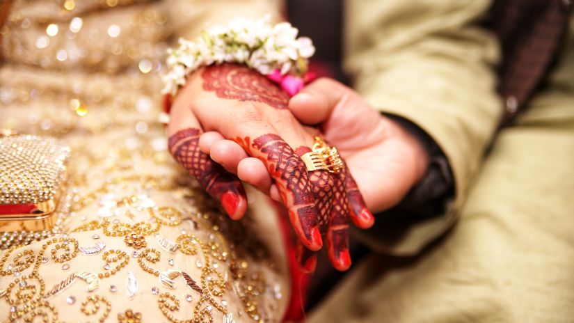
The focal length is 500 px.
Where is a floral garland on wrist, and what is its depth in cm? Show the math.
Location: (244, 50)
Edge pixels: (168, 57), (314, 50)
Size in the image = √((314 - 168)² + (57 - 50)²) = 146 px
Physical size ≈ 9.4 cm
Depth = focal length · physical size / size in the image = 500 · 9.4 / 146 = 32.2 cm
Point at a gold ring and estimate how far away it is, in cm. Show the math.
Location: (323, 158)
Edge pixels: (305, 152), (344, 166)
Size in the image = √((344 - 305)² + (166 - 152)²) = 41 px
Physical size ≈ 2.3 cm
Depth = focal length · physical size / size in the image = 500 · 2.3 / 41 = 28.0 cm
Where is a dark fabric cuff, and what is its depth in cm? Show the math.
Location: (413, 202)
Edge pixels: (388, 253), (440, 148)
Size in the image = √((440 - 388)² + (253 - 148)²) = 117 px
Physical size ≈ 9.0 cm
Depth = focal length · physical size / size in the image = 500 · 9.0 / 117 = 38.5 cm
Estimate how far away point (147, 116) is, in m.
0.41
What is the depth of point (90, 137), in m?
0.39
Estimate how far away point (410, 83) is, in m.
0.42
